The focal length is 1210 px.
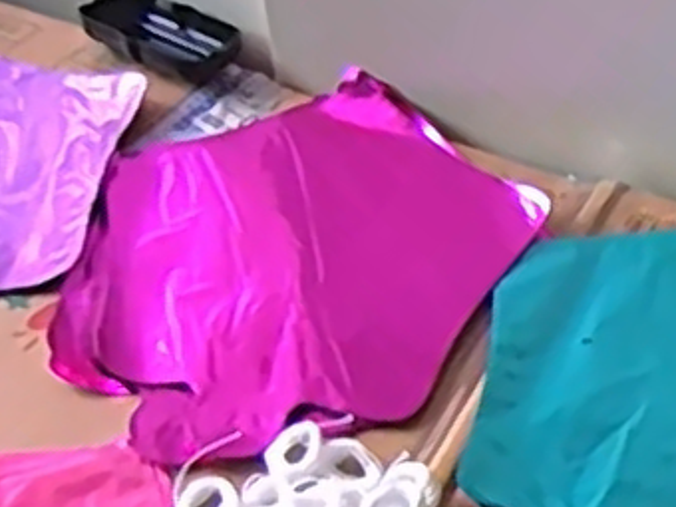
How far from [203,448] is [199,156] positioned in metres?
0.22

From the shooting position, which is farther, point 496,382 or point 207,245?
point 207,245

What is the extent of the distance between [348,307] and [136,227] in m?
0.13

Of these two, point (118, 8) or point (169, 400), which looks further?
point (118, 8)

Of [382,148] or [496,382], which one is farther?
[382,148]

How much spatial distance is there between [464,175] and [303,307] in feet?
0.43

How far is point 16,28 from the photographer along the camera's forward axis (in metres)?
0.83

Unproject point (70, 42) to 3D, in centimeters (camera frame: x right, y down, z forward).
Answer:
(-17.7, -14.1, 81.9)

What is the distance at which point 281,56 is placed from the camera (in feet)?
2.48

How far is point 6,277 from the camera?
64.8 centimetres

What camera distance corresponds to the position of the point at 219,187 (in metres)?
0.70

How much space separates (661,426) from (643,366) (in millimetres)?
34

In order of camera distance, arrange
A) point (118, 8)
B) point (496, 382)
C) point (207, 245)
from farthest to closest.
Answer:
point (118, 8) > point (207, 245) > point (496, 382)

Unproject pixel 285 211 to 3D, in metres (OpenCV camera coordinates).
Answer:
(-0.029, -0.024, 0.679)

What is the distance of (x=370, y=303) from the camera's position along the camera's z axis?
0.62 metres

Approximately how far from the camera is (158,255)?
2.145ft

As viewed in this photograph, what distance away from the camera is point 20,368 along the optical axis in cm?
60.7

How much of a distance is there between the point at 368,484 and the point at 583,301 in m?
0.15

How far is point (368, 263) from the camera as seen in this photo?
2.110 ft

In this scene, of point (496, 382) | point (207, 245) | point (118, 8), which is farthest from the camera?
point (118, 8)

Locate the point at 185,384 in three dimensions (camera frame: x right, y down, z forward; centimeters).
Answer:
(-7.1, 6.2, 58.6)

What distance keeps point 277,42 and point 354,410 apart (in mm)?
273

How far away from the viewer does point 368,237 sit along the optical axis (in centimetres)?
65.6
